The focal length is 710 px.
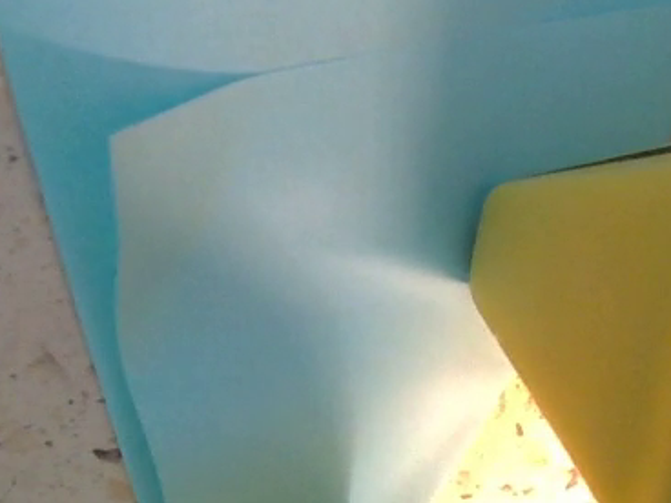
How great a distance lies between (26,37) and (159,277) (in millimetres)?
25

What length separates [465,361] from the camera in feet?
0.30

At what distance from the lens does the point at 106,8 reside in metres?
0.07

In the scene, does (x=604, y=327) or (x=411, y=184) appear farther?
(x=411, y=184)

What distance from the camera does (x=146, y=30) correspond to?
0.07 metres

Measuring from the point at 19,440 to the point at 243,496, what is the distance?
0.03 m

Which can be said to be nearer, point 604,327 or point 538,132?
point 604,327

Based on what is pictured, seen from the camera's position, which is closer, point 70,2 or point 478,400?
point 70,2

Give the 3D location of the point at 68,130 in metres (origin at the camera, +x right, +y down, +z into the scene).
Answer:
(-0.025, -0.011, 0.068)

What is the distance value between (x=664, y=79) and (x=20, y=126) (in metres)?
0.08

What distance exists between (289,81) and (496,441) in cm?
5.7

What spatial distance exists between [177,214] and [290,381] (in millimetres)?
24

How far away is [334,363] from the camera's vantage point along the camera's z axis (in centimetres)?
8.5

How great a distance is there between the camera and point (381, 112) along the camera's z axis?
82 mm

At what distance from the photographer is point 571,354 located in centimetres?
6.8

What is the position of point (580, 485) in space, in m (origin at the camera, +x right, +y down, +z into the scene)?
(0.039, 0.037, 0.108)

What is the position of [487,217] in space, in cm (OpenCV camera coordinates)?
(1.8, -0.4, 8.4)

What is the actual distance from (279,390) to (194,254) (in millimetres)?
19

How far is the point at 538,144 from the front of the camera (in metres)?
0.09

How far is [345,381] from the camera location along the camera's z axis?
0.09m

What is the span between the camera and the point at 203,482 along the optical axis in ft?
0.26
